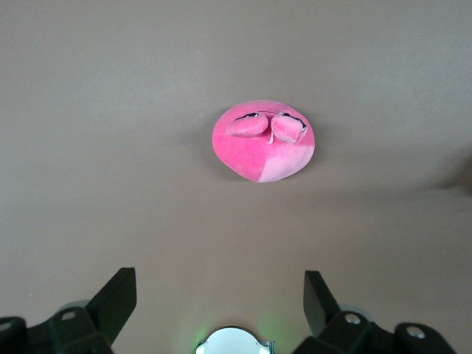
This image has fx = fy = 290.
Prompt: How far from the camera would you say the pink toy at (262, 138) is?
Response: 428 mm

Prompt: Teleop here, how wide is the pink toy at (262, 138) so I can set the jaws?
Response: 173 mm

